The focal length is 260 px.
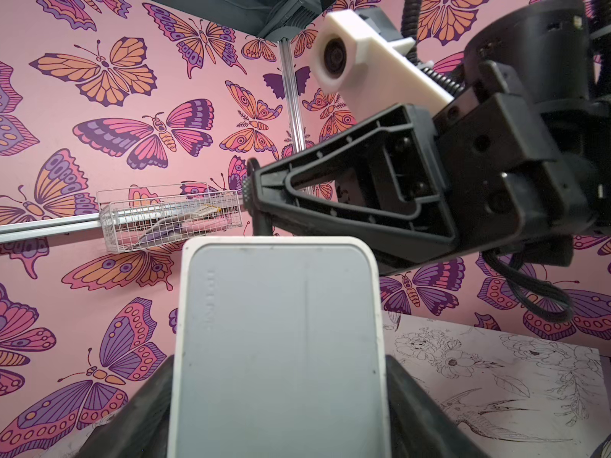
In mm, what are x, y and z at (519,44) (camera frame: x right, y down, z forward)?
(119, -97, 156)

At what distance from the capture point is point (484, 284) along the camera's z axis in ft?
2.288

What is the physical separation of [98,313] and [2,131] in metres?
0.390

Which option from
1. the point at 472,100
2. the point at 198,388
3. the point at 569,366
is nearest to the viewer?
the point at 198,388

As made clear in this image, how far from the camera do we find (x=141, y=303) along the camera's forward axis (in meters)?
0.589

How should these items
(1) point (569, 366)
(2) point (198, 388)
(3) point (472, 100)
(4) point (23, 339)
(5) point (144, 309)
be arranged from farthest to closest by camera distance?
(5) point (144, 309), (1) point (569, 366), (4) point (23, 339), (3) point (472, 100), (2) point (198, 388)

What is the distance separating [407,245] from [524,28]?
0.145 metres

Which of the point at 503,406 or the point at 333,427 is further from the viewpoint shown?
the point at 503,406

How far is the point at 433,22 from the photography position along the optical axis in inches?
26.60

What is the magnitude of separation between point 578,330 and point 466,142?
73.6cm

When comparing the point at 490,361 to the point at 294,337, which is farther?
the point at 490,361

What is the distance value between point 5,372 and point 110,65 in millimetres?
653

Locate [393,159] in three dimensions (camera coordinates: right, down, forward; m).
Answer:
(0.039, -0.030, 0.122)

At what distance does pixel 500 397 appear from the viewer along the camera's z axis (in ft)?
1.522

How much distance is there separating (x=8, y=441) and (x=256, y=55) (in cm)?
113.7

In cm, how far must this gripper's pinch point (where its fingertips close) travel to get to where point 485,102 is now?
12.2

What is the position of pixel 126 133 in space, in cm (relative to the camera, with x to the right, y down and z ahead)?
(-45.1, -22.6, 59.8)

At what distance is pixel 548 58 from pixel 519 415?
48.1cm

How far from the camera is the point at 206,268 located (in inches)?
3.44

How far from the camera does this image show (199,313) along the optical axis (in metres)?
0.086

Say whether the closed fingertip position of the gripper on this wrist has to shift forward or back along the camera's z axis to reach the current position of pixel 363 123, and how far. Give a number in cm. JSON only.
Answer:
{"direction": "forward", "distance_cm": 2.3}

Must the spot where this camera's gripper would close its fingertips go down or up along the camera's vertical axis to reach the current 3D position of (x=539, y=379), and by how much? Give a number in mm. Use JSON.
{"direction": "down", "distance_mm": 192}

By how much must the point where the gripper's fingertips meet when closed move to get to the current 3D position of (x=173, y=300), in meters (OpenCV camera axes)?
(-0.338, 0.126, 0.551)

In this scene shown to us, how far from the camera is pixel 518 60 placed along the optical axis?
0.157 metres

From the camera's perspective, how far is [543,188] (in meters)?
0.095

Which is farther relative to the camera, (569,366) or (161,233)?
(569,366)

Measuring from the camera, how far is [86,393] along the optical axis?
0.502 meters
